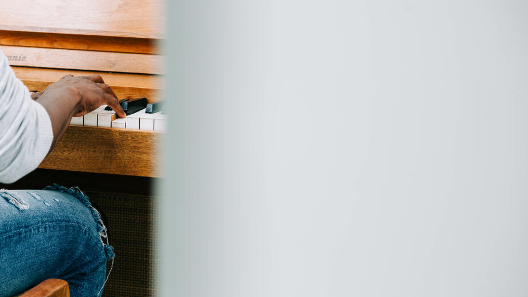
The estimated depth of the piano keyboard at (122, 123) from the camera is 113.0 cm.
